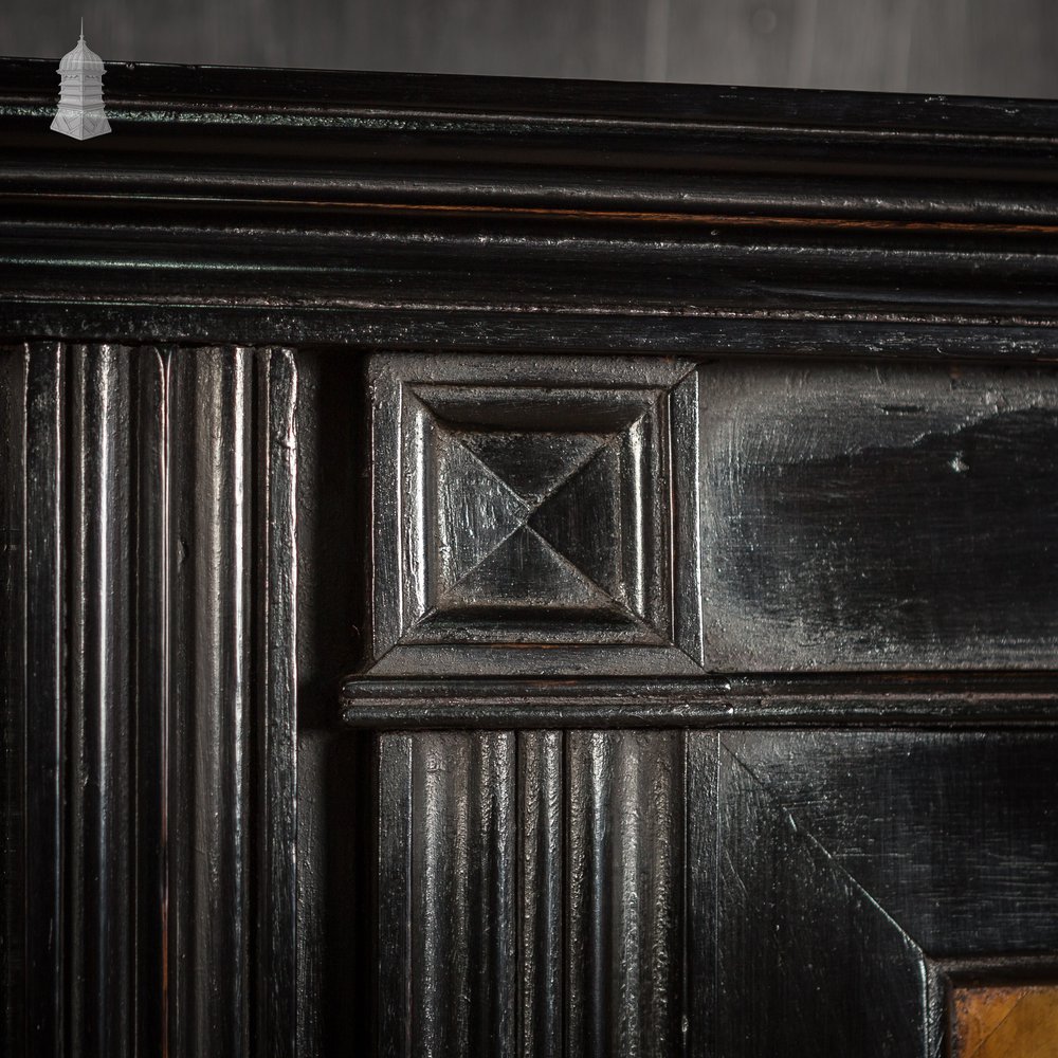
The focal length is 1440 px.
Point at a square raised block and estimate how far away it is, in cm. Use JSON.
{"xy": [534, 516], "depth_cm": 32.8}
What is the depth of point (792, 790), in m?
0.335
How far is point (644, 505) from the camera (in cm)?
33.0
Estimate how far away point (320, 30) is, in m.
0.337
